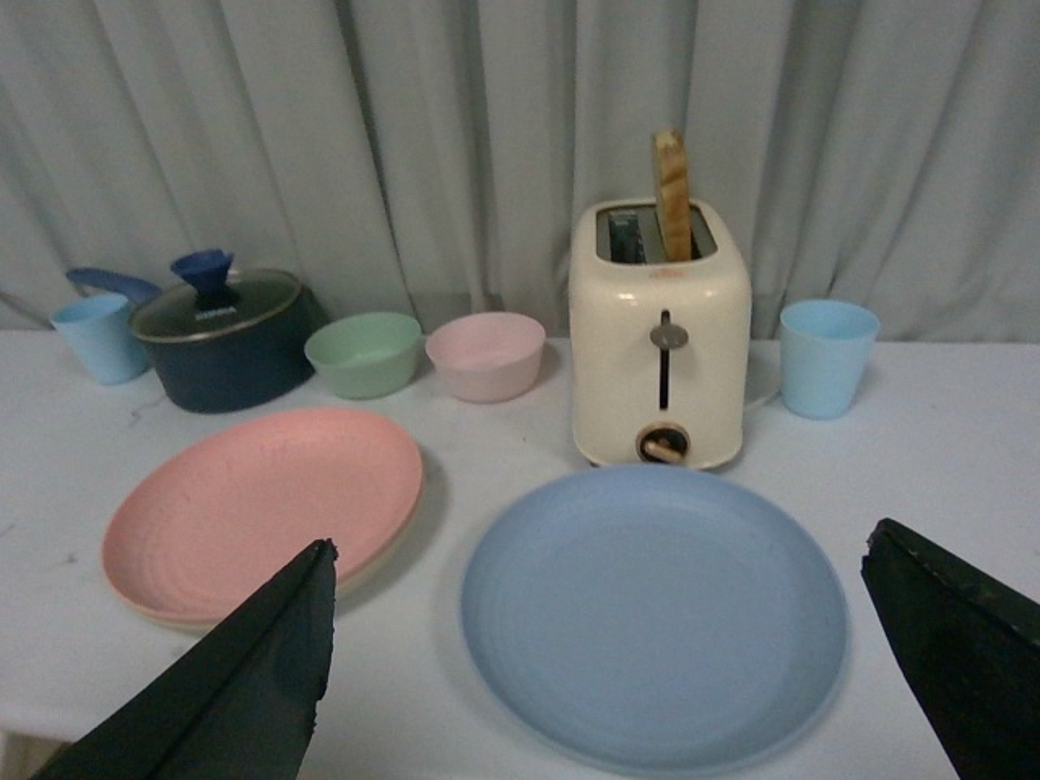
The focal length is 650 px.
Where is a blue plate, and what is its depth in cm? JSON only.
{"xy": [655, 618], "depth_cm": 39.5}
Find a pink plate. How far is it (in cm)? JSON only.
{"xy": [283, 480], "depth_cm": 54.1}
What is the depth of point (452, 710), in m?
0.364
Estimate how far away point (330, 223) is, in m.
0.672
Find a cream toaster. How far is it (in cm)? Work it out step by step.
Pixel: (658, 324)
Edges: (571, 333), (748, 333)
Size in pixels = 748 − 571 = 177 px
Physical size ≈ 12.5 cm
Depth = focal length × physical size ÷ size in pixels = 650 × 12.5 ÷ 177 = 45.9 cm
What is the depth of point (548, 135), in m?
0.581
